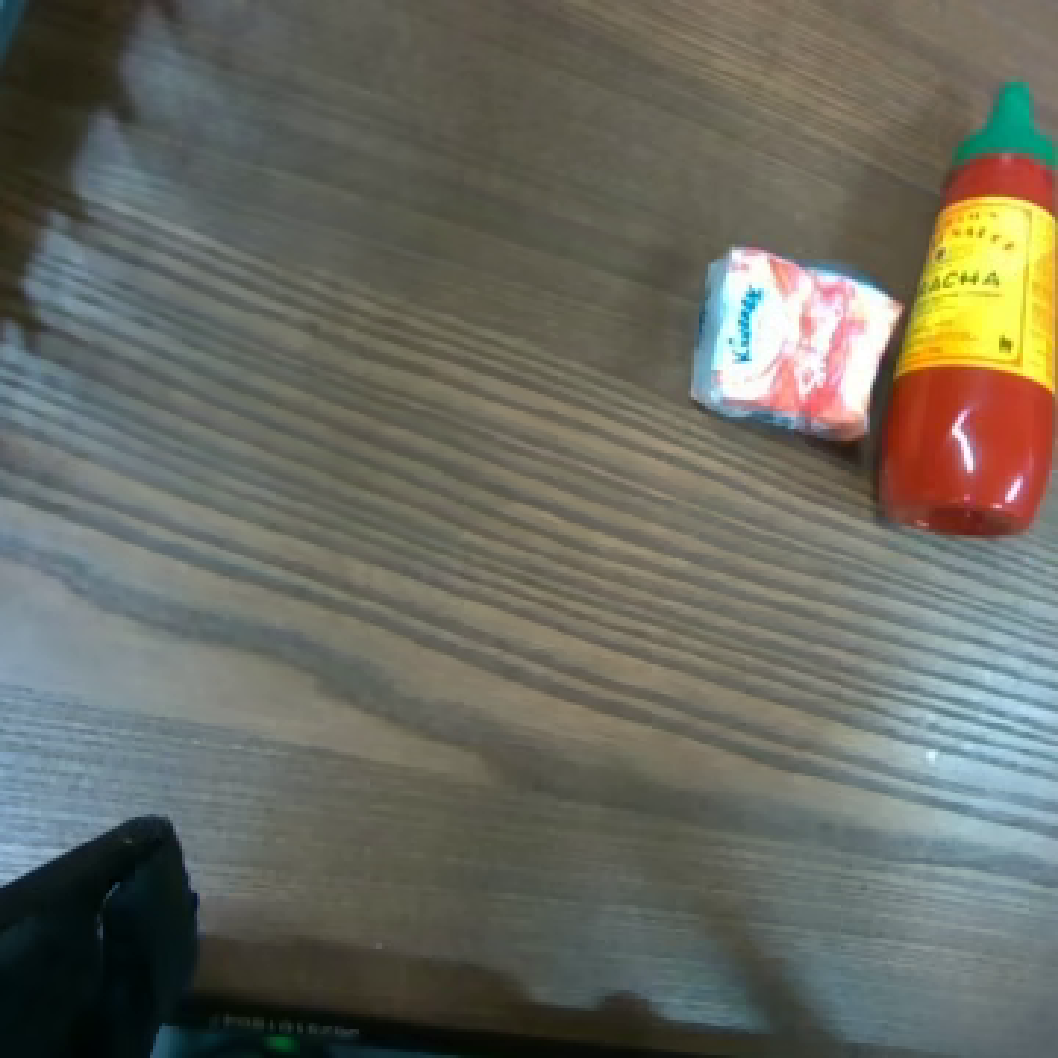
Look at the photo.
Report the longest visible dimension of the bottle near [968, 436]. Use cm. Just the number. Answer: 17.7
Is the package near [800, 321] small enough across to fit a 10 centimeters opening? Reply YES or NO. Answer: YES
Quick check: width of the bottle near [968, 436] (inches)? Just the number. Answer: 2.0
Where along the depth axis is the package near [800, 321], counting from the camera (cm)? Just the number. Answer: 33.5
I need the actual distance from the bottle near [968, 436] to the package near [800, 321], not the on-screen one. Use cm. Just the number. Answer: 7.1
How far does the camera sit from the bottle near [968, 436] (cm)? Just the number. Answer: 33.4
